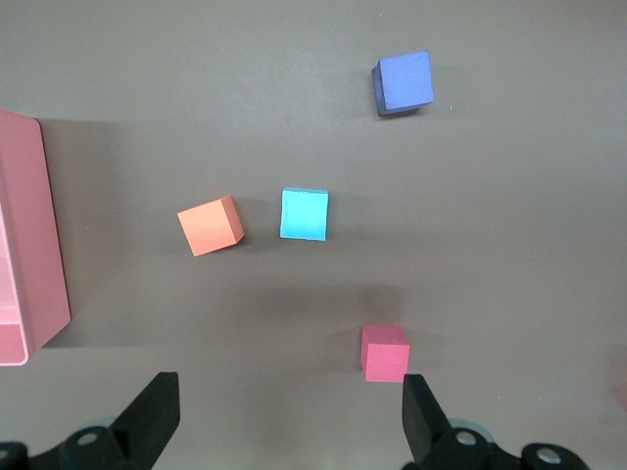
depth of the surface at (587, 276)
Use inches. around 22.3in
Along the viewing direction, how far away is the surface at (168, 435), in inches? around 5.5in
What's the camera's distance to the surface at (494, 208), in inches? around 21.4in
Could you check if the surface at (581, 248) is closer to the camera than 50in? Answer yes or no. yes
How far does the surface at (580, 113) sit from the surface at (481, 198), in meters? around 0.172m
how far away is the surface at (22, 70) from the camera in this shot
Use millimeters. around 500mm
